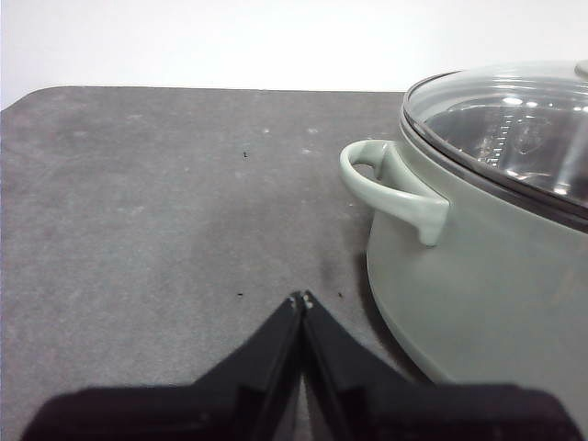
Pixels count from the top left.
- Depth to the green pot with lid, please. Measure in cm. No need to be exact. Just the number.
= 18
